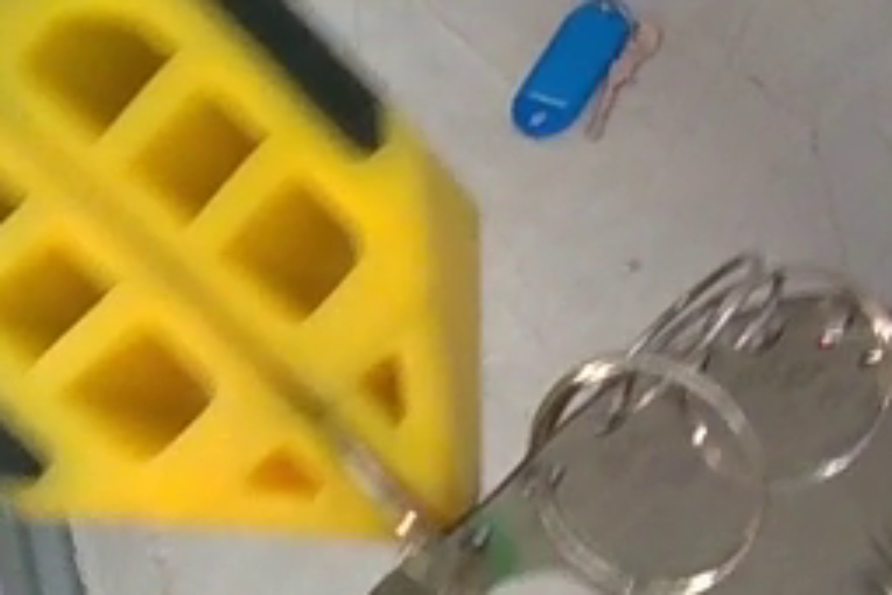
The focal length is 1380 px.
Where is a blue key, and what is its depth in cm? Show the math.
Location: (571, 68)
Opposite edges: (528, 135), (617, 1)
Span in pixels = sqrt((617 - 528)**2 + (135 - 1)**2) = 161 px
Real span ~ 4.8 cm
Depth = focal length * real span / span in pixels = 1380 * 4.8 / 161 = 41.1 cm
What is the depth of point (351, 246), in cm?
12.9
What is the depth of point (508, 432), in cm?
35.5
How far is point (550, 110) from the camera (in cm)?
39.6
